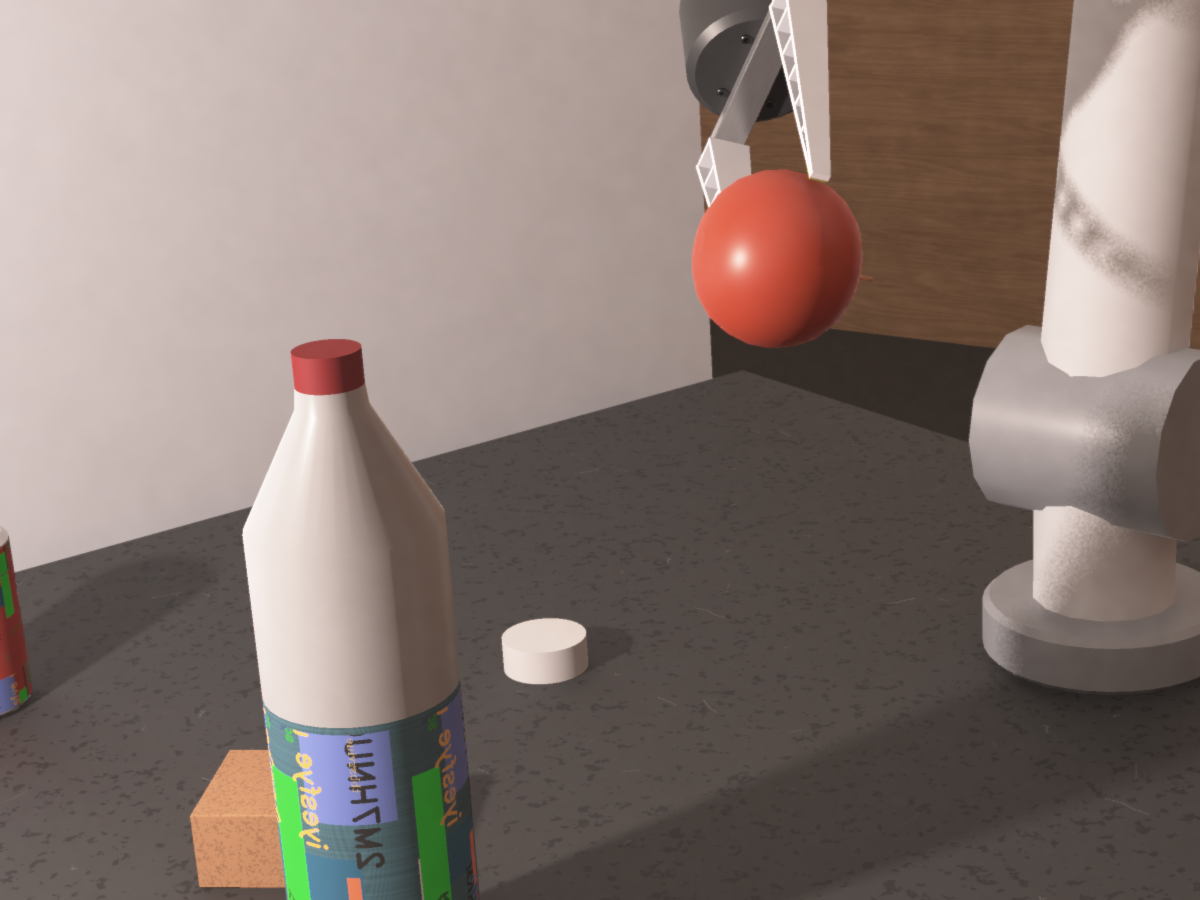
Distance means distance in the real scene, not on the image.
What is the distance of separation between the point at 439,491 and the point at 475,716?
0.40m

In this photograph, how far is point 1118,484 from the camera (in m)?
1.25

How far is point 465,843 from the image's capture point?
3.297ft

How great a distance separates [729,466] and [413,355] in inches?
11.25

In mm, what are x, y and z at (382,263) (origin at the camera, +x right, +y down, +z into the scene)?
(-173, -148, 1774)

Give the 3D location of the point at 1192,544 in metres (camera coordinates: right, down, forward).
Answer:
(0.398, 0.063, 1.500)

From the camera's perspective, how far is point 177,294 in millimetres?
1677

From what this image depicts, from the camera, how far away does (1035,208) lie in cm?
470.9

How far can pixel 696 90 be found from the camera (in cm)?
112.4

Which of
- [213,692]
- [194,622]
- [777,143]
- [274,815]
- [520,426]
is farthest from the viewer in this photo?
[777,143]

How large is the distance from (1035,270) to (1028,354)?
11.590ft

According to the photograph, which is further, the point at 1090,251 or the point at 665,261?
the point at 665,261

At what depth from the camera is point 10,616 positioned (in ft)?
4.42

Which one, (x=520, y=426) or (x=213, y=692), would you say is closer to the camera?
(x=213, y=692)

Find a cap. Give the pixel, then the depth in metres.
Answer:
(545,651), 1.347 metres

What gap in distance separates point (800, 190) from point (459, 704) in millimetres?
274

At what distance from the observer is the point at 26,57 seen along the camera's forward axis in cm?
156.7

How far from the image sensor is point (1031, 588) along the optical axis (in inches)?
53.42
